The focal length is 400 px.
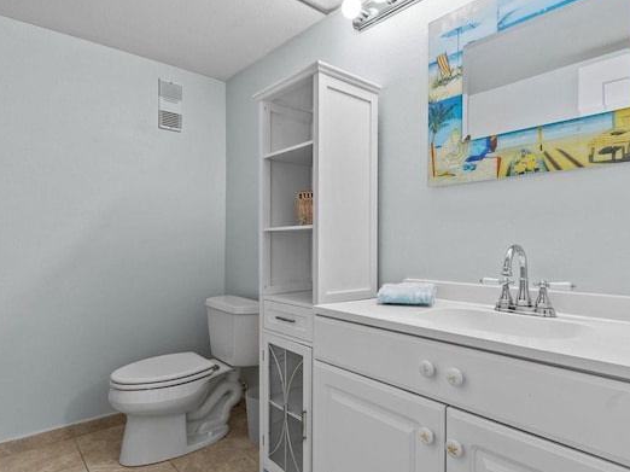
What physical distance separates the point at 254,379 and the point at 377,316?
1.60m

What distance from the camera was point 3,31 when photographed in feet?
6.72

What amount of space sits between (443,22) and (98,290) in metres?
2.23

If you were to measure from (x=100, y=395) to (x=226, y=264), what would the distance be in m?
1.08

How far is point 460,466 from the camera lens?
0.96 meters

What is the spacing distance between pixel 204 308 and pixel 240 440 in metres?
0.90

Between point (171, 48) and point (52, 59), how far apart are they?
25.0 inches

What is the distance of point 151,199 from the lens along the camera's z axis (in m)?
2.52

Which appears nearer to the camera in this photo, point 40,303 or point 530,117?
point 530,117

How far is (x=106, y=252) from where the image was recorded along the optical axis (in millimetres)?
2351

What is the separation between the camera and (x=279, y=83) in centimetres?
174

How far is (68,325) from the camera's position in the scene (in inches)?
87.6

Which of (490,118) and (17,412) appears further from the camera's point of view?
(17,412)

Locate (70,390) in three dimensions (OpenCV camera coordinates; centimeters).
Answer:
(-137, 87, 223)

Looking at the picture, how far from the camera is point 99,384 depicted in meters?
2.32

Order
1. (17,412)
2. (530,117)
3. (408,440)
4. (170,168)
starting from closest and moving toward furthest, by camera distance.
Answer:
(408,440) < (530,117) < (17,412) < (170,168)

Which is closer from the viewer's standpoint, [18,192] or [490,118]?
[490,118]

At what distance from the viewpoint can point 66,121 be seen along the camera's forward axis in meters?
2.22

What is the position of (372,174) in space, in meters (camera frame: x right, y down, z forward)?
(0.25, -0.27, 1.75)

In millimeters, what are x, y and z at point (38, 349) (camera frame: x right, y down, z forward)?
(-1486, 609, 2133)

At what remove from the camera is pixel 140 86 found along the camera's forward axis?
2475mm

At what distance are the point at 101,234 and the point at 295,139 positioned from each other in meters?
1.29

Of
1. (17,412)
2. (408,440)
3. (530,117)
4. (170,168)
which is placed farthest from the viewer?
(170,168)
